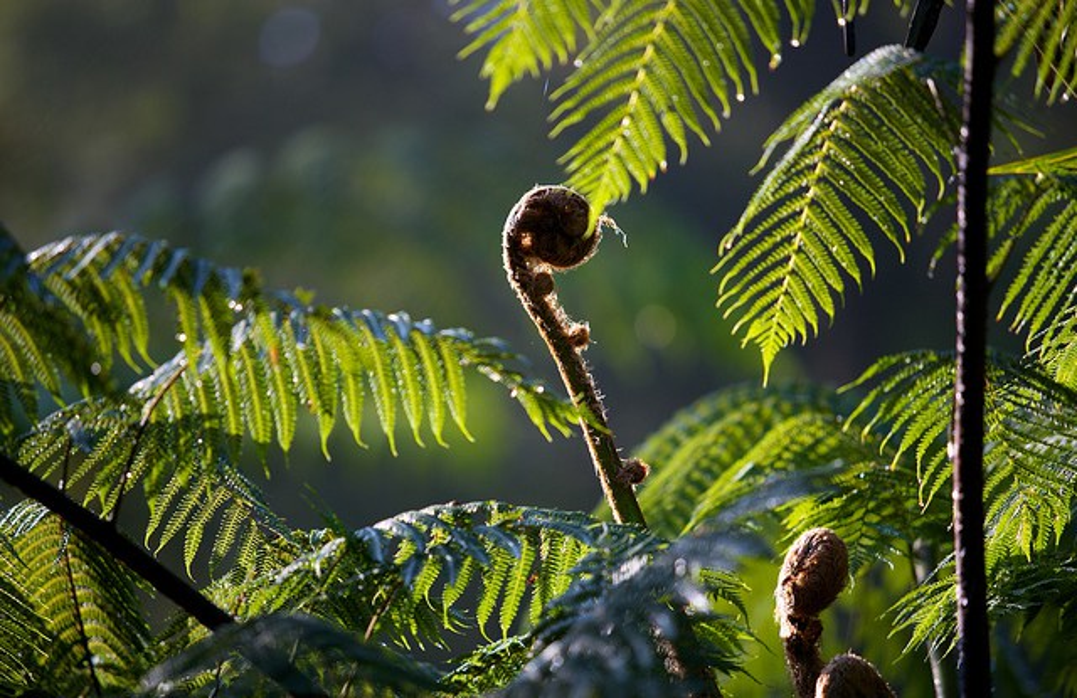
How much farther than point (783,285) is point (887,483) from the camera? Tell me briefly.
Seen from the camera, point (887,483) lies further off than point (783,285) by about 19.5 cm.
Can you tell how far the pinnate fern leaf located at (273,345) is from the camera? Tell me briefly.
The distance from the camera to the pinnate fern leaf located at (273,345) is 93.2 cm.
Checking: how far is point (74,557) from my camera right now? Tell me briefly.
Measured from the camera, point (74,557) is 104.2 cm away.
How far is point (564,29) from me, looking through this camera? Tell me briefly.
The camera is separated from point (564,29) by 93.6 cm.
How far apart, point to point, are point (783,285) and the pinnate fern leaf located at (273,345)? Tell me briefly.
The Euclidean distance from point (783,285) to the pinnate fern leaf located at (273,345) measures 31.7 cm.
